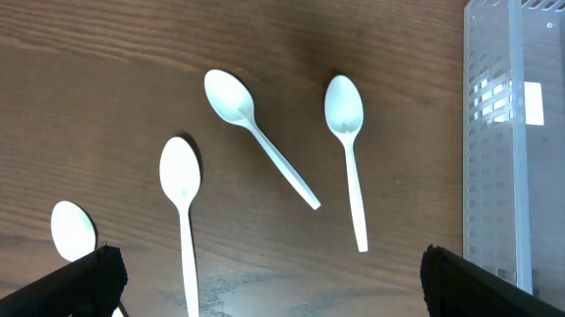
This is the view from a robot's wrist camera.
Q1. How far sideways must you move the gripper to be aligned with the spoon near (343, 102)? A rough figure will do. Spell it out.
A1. seven centimetres right

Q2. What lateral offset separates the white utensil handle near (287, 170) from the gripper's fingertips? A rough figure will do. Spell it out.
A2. two centimetres right

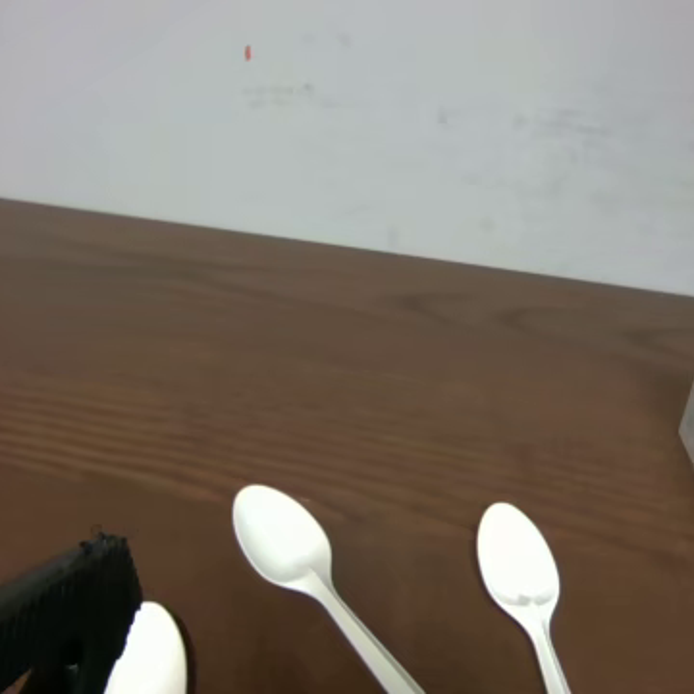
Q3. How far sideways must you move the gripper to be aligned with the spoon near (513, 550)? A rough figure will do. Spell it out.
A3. five centimetres right

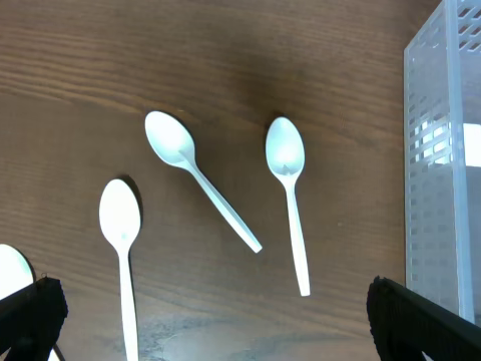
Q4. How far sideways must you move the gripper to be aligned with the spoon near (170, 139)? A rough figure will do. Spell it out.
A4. four centimetres left

